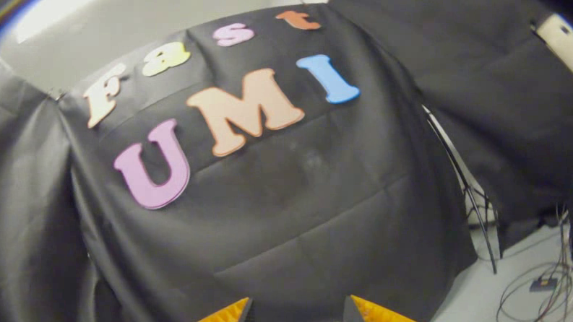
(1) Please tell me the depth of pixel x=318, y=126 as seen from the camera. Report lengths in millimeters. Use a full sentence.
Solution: Pixel x=318, y=126 sits 760 millimeters from the camera.
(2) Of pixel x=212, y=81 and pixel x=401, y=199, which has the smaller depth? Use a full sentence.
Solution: Of pixel x=212, y=81 and pixel x=401, y=199, the lower depth value goes to pixel x=401, y=199.
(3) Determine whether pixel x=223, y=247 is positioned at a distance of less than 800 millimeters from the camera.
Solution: yes
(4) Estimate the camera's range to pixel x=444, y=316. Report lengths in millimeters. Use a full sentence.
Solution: The depth at pixel x=444, y=316 is 412 millimeters.
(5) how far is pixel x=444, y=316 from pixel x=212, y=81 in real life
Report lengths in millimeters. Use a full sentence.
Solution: Going straight from pixel x=212, y=81 to pixel x=444, y=316 covers 1227 millimeters.
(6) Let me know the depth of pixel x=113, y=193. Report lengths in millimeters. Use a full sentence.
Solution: From the viewpoint of this photo, pixel x=113, y=193 is 676 millimeters away.
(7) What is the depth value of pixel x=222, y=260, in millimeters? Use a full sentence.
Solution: Measured from the camera, pixel x=222, y=260 is 594 millimeters away.
